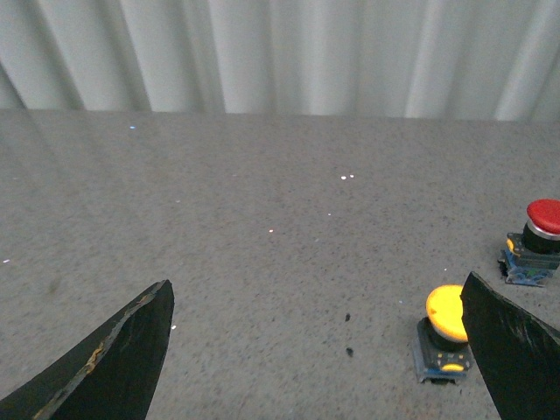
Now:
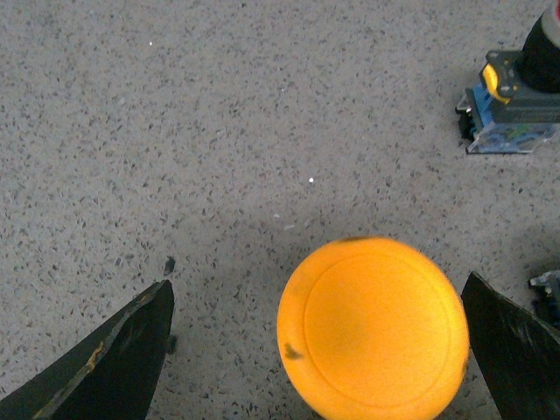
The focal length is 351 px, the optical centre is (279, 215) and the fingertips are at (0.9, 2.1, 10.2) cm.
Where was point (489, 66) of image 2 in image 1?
[509, 239]
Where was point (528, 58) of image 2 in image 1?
[525, 237]
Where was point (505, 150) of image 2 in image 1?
[528, 283]
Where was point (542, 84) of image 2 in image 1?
[534, 249]
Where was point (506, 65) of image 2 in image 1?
[517, 239]
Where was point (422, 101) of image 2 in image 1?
[478, 255]
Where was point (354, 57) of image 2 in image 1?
[438, 230]
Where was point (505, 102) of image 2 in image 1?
[518, 256]
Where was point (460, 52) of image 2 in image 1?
[499, 232]
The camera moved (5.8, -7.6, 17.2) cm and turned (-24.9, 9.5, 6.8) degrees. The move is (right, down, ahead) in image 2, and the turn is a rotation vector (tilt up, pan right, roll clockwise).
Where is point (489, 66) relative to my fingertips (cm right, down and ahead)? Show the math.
Match in image 1: (509, 239)
Lens distortion: small
Corrected for the turn = (509, 239) rotated by (24.9, -9.5, -6.8) degrees = (440, 61)
Shift in x = 440 - 489 = -49 px
Pixels from centre = 440 - 279 = 161 px
Depth = (focal length × move right - pixels from centre × move ahead) / shift = (351 × 5.8 - 161 × 17.2) / (-49) = (2035.8 - 2769.2) / (-49) = -733.4 / (-49) = 15.0 cm
Right of the camera = (x - centre x) × depth / focal length = (489 - 279) × 15.0 / 351 = 9.0 cm
Down from the camera = (y - centre y) × depth / focal length = (66 - 215) × 15.0 / 351 = -6.4 cm
Offset = (right, down, depth) - fingertips = (9.0, -6.4, 15.0) - (0.9, 2.1, 10.2) = (8.1, -8.5, 4.8) cm
Is that point where the fingertips would close? no
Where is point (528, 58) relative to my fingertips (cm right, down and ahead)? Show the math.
Match in image 1: (525, 237)
Lens distortion: small
Corrected for the turn = (525, 237) rotated by (24.9, -9.5, -6.8) degrees = (454, 57)
Shift in x = 454 - 528 = -74 px
Pixels from centre = 454 - 279 = 175 px
Depth = (focal length × move right - pixels from centre × move ahead) / shift = (351 × 5.8 - 175 × 17.2) / (-74) = (2035.8 - 3010) / (-74) = -974.2 / (-74) = 13.2 cm
Right of the camera = (x - centre x) × depth / focal length = (528 - 279) × 13.2 / 351 = 9.4 cm
Down from the camera = (y - centre y) × depth / focal length = (58 - 215) × 13.2 / 351 = -5.9 cm
Offset = (right, down, depth) - fingertips = (9.4, -5.9, 13.2) - (0.9, 2.1, 10.2) = (8.5, -8.0, 3.0) cm
Is that point where the fingertips would close? no
